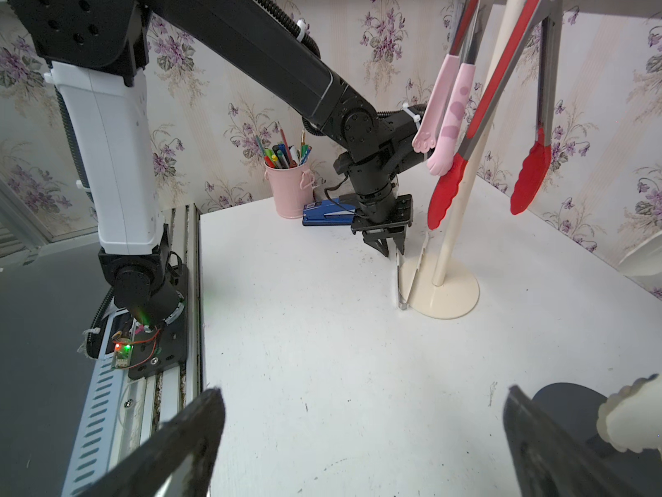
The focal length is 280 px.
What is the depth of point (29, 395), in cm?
36.9
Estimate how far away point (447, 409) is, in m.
0.352
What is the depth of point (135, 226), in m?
0.327
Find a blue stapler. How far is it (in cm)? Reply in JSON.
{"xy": [323, 213], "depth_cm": 60.6}
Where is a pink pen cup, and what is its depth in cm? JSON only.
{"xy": [290, 182], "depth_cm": 58.0}
